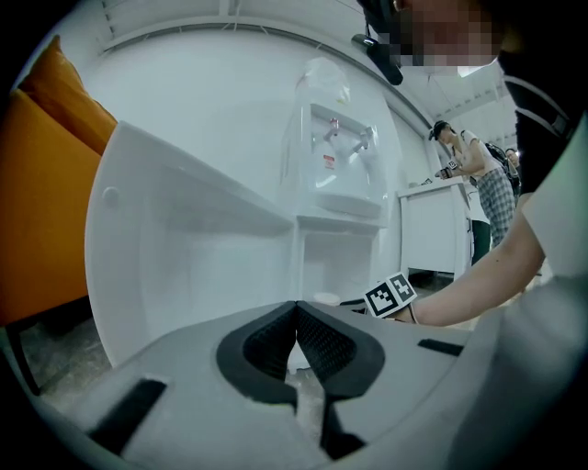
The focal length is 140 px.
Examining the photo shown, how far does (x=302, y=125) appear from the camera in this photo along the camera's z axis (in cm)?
30.7

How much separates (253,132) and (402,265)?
1.35 meters

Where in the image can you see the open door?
(184, 247)

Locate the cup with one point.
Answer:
(323, 298)

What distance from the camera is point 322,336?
7.3 cm

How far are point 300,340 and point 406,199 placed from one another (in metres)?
1.26

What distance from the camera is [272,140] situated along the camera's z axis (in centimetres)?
64.7

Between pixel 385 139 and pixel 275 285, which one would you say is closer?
pixel 275 285

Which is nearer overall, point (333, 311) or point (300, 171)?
point (333, 311)

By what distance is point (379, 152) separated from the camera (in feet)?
1.27

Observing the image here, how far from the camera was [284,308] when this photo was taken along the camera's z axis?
0.09 metres

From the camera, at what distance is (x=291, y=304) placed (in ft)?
0.33

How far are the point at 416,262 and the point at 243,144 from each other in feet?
4.49

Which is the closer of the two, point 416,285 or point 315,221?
point 315,221

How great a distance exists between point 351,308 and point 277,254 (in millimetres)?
225

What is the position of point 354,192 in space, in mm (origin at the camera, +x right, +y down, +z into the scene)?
(168, -118, 364)

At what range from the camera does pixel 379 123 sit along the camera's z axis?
1.02 metres

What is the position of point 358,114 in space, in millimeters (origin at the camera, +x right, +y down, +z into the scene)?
(559, -1044, 917)

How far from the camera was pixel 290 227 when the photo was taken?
0.895 ft
